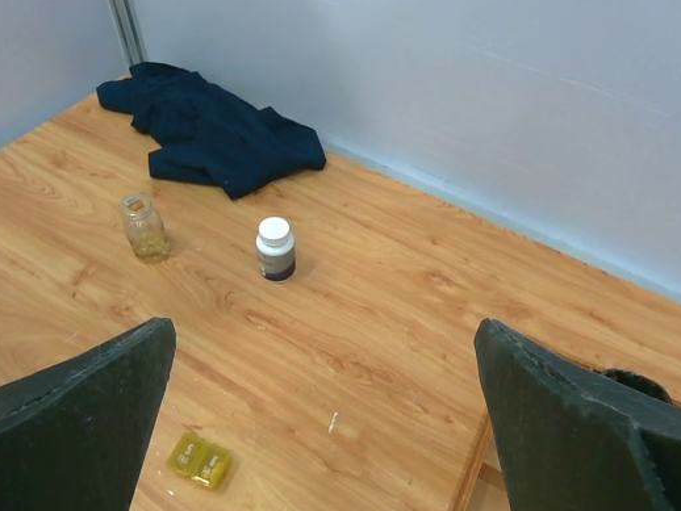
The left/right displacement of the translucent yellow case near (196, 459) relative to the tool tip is 6 in left.
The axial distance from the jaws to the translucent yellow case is 4 in.
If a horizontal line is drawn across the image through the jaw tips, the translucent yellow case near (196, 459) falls below it.
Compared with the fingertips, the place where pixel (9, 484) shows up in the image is lower.
